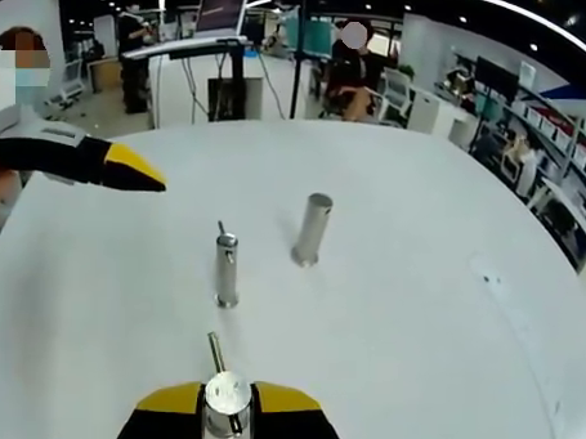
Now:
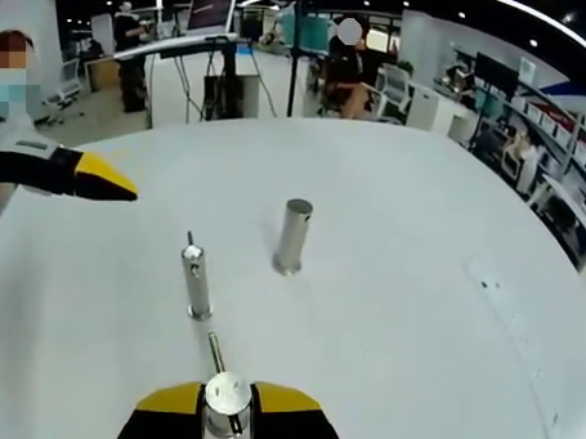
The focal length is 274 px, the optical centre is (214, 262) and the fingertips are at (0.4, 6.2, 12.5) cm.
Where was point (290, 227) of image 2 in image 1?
[310, 220]
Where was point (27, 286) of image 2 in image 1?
[42, 279]
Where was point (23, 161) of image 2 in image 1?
[49, 148]
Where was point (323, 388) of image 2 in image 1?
[328, 385]
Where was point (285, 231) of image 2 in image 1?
[305, 224]
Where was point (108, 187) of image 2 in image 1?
[137, 177]
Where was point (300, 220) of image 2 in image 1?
[320, 213]
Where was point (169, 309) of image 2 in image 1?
[188, 302]
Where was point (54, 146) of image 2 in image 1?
[82, 134]
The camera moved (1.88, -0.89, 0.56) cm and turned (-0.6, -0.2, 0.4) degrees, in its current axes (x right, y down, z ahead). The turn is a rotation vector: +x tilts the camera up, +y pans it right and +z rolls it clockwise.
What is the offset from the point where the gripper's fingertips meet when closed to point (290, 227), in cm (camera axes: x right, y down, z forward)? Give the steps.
In image 1: (310, 220)
Lens distortion: too large to triangulate
Estimated depth ~ 19.4 cm
Right of the camera ~ 5.6 cm
Down from the camera ~ -2.6 cm
From the fingertips = (right, down, depth) - fingertips = (5.6, -2.6, 19.4) - (0.4, 6.2, 12.5) = (5.2, -8.8, 6.9) cm
If I closed now, would that point be between the fingertips? no
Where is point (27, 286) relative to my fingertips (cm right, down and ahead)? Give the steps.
In image 1: (42, 279)
Lens distortion: too large to triangulate
Estimated depth ~ 22.2 cm
Right of the camera ~ -18.3 cm
Down from the camera ~ 2.3 cm
From the fingertips = (right, down, depth) - fingertips = (-18.3, 2.3, 22.2) - (0.4, 6.2, 12.5) = (-18.7, -3.9, 9.7) cm
If I closed now, would that point be between the fingertips? no
